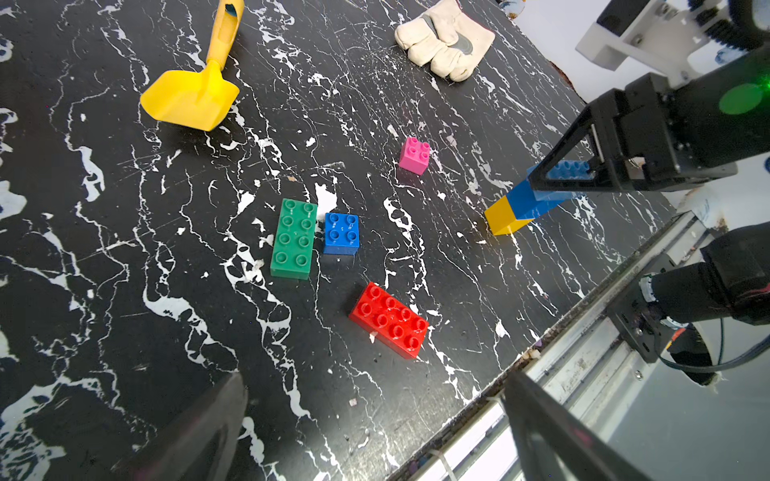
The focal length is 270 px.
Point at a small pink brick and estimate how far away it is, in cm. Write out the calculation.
Position in the image: (415, 151)
Opposite edges: (409, 170), (420, 142)
Size in pixels = √((420 - 409)² + (170 - 142)²) = 30 px
Physical size ≈ 3.6 cm
Depth = focal length × physical size / size in pixels = 270 × 3.6 / 30 = 32.4 cm
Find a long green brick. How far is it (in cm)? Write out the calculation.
Position in the image: (295, 234)
Opposite edges: (289, 277), (300, 201)
Size in pixels = √((300 - 289)² + (277 - 201)²) = 77 px
Physical size ≈ 6.5 cm
Depth = focal length × physical size / size in pixels = 270 × 6.5 / 77 = 22.8 cm
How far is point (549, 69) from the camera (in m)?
0.599
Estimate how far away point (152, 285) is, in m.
0.200
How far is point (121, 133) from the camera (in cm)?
23.9
